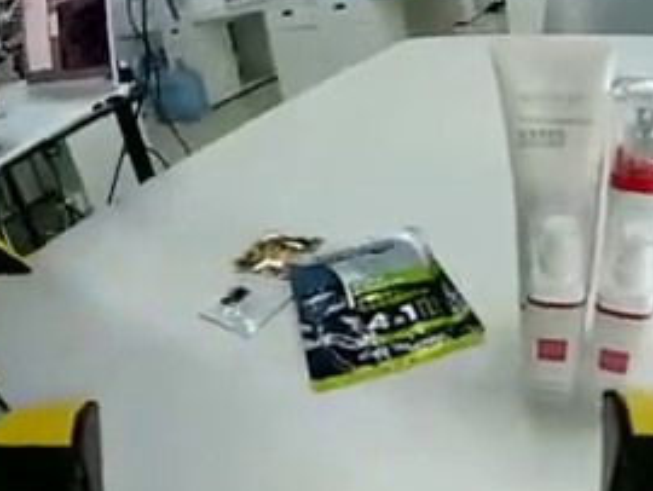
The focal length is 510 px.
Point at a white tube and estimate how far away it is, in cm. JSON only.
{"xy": [550, 216], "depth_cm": 24.5}
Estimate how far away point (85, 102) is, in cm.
64.1
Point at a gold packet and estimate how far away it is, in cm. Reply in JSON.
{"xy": [276, 250], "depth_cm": 46.3}
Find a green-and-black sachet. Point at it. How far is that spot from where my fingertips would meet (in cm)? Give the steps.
Where the fingertips would meet: pixel (393, 382), depth ≈ 12.8 cm
Green-and-black sachet: pixel (383, 305), depth ≈ 36.3 cm
Forward = object depth − fingertip depth = 36.3 − 12.8 = 23.5 cm
Right of the fingertips ≈ 1.2 cm
Down from the fingertips ≈ 4.0 cm
Distance = √(forward² + right² + down²) = √(23.5² + 1.2² + 4.0²) = 23.9 cm
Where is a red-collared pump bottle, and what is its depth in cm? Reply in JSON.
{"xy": [632, 230], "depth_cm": 19.4}
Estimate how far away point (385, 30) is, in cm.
283.4
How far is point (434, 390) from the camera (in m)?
0.284
